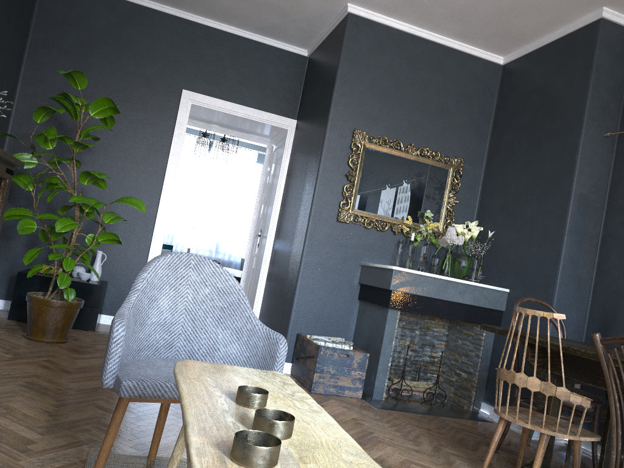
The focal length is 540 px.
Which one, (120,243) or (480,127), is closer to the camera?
(120,243)

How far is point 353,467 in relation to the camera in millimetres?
843

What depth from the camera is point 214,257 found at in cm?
969

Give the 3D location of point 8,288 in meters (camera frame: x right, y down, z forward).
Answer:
(-2.64, 0.40, 4.70)

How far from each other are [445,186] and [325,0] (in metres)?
1.82

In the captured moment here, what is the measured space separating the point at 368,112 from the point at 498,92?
4.19ft

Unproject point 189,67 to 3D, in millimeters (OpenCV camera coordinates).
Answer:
(-1167, -1661, 5136)

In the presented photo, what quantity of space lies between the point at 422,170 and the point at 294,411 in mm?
3741

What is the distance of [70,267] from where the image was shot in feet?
12.3

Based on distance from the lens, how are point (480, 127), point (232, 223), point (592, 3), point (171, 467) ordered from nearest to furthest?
point (171, 467) → point (592, 3) → point (480, 127) → point (232, 223)

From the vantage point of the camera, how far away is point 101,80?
4.91m

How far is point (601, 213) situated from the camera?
379 centimetres

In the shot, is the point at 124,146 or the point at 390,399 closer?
the point at 390,399

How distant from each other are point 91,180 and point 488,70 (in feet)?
11.3

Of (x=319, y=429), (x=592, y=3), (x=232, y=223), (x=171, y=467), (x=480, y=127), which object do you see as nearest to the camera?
(x=319, y=429)

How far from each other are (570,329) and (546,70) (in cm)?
202

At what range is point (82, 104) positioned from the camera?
395 cm

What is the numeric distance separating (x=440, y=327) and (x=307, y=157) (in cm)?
187

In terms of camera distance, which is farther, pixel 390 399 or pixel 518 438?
pixel 390 399

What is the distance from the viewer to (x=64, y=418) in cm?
235

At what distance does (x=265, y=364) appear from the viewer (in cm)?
205

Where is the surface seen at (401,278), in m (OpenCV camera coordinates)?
(0.64, 0.26, 3.89)

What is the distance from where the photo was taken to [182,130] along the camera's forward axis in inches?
200
